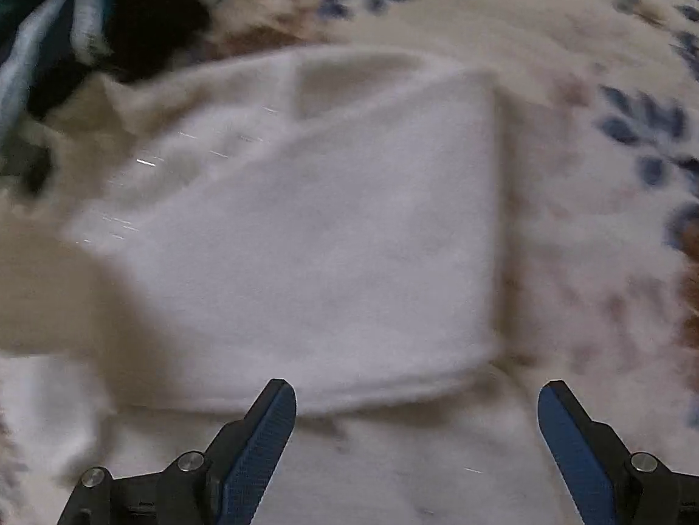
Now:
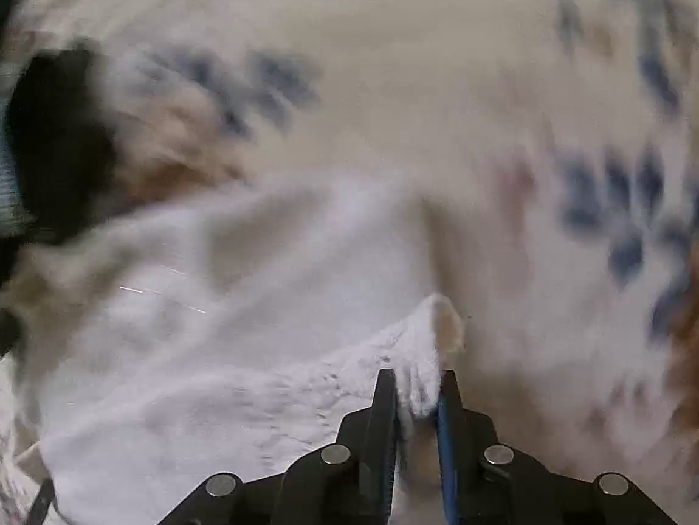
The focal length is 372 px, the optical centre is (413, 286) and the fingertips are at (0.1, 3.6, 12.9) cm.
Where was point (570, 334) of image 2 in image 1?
[600, 221]
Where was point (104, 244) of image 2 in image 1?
[178, 83]
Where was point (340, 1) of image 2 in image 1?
out of view
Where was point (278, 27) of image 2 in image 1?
out of view
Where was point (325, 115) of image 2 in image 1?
[418, 9]
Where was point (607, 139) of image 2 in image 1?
[644, 84]
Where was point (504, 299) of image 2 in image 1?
[550, 177]
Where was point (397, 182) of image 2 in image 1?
[475, 68]
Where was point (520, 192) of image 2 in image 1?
[571, 102]
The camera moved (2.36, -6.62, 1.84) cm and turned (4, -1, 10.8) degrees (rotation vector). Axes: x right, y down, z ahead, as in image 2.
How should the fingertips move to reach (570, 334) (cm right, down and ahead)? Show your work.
Same point in image 1: (600, 221)
Lens distortion: too large to triangulate
Depth by eye ≈ 16.7 cm
Right of the camera ≈ 7.6 cm
Down from the camera ≈ 2.3 cm
From the fingertips = (right, down, depth) − fingertips = (7.6, 2.3, 16.7) − (0.1, 3.6, 12.9) = (7.5, -1.3, 3.8) cm
Between the fingers? no
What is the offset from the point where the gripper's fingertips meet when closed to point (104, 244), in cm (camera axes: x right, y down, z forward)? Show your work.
Same point in image 1: (178, 83)
Lens distortion: too large to triangulate
Depth by eye ≈ 19.1 cm
Right of the camera ≈ -21.5 cm
Down from the camera ≈ -2.9 cm
From the fingertips = (right, down, depth) − fingertips = (-21.5, -2.9, 19.1) − (0.1, 3.6, 12.9) = (-21.6, -6.5, 6.2) cm
Between the fingers? no
